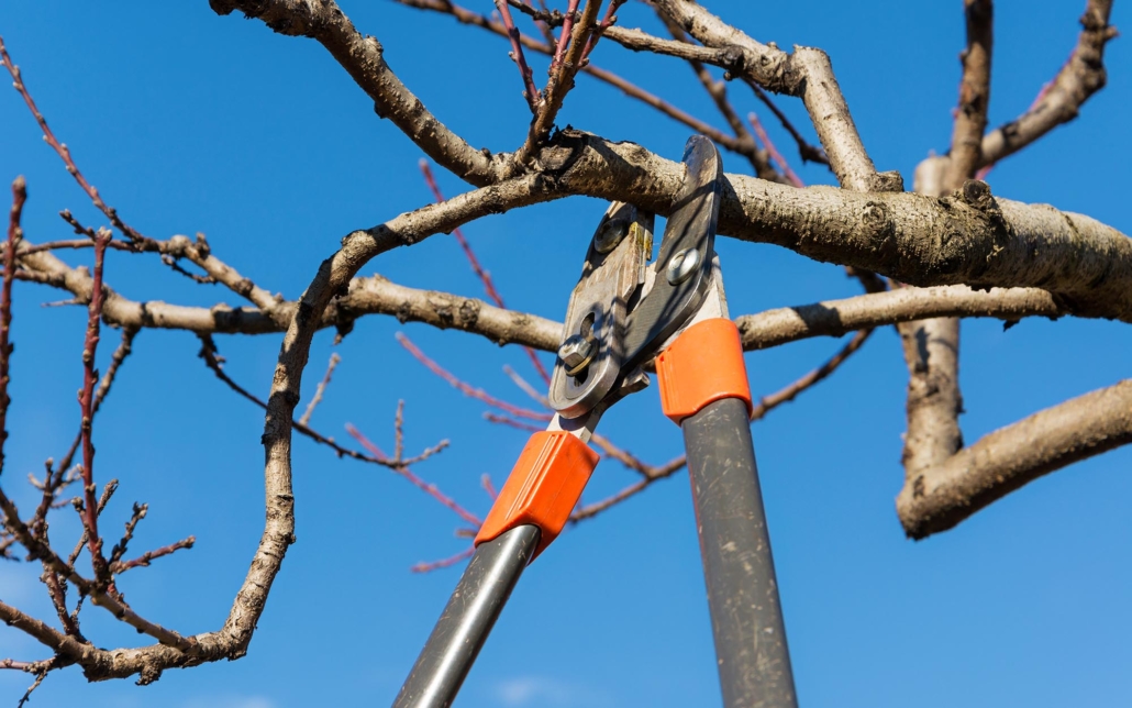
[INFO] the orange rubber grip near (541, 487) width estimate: 4.2 centimetres
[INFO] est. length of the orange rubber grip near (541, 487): 8.5 centimetres
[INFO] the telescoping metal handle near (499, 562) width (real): 2.9 centimetres
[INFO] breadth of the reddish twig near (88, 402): 0.7 centimetres
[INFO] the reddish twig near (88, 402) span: 17.2 centimetres
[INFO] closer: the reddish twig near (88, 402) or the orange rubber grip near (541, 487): the reddish twig
